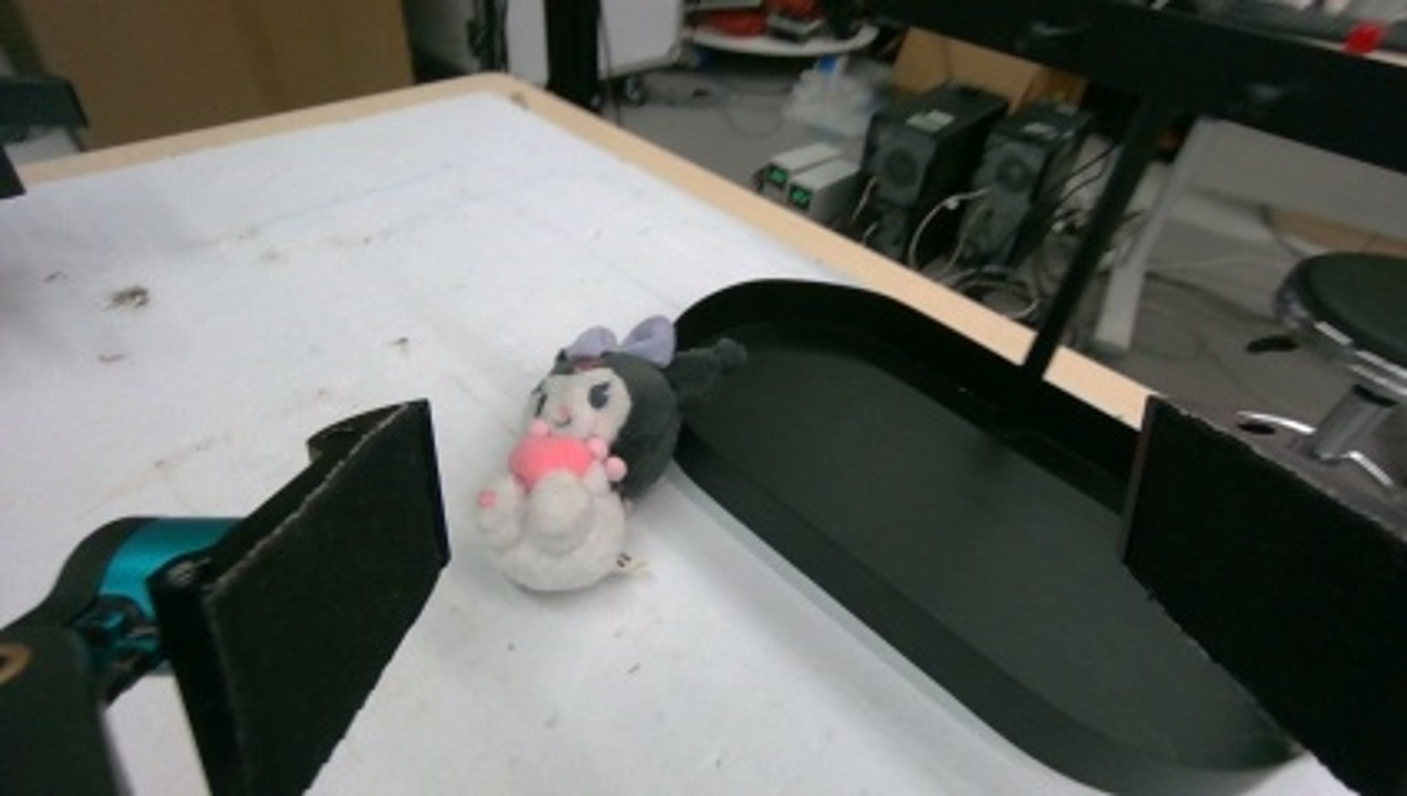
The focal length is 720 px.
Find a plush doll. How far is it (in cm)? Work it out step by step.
Position in the image: (618, 389)
Edge pixels: (523, 586), (667, 324)
Apparent size = √((667 − 523)² + (586 − 324)²) = 299 px
Physical size ≈ 12.1 cm
Distance = focal length × physical size ÷ apparent size = 720 × 12.1 ÷ 299 = 29.1 cm
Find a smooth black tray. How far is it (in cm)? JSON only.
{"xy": [940, 512], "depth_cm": 31.9}
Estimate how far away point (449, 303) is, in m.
0.407
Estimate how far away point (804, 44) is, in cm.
271.5
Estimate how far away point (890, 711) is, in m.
0.249
